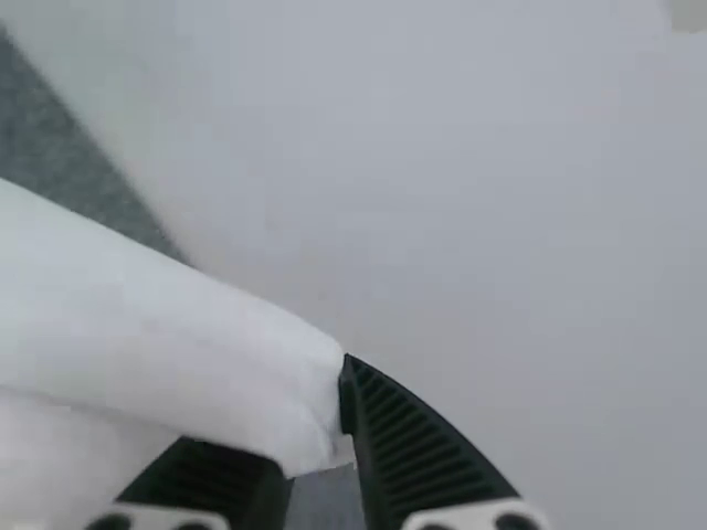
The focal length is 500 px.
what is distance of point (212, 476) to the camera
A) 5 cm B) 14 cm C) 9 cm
C
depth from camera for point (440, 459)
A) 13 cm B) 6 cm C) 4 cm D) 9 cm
D
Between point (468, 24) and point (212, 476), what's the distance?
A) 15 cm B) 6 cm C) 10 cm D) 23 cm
D
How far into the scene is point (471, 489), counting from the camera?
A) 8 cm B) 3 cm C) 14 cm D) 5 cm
A
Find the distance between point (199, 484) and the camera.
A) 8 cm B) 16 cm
A
